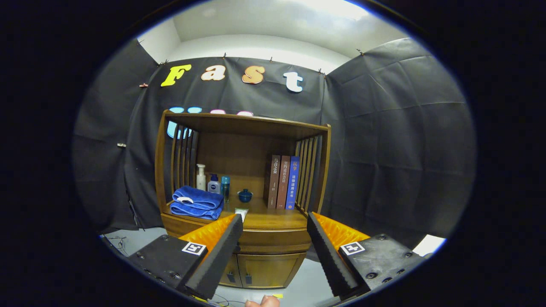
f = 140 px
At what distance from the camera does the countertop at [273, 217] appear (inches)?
Close to 18.8 in.
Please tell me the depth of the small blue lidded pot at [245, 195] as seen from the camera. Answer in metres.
0.598 m from the camera.
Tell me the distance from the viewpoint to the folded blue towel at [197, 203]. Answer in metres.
0.397 m or so.
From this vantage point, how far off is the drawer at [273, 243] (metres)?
Close to 0.394 m.
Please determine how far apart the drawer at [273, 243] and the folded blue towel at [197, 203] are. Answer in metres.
It comes to 0.300 m.
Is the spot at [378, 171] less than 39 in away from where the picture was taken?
Yes
